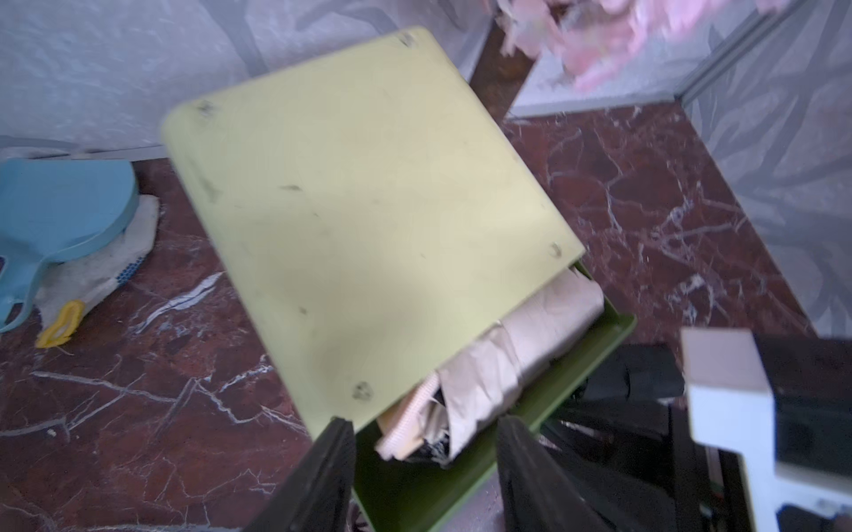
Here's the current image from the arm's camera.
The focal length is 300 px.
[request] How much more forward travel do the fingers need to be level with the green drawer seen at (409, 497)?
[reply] Roughly 3.1 centimeters.
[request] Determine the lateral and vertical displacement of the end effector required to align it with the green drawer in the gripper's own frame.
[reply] 0.8 centimeters to the left, then 9.5 centimeters down.
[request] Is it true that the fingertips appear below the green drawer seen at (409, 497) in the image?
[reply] No.
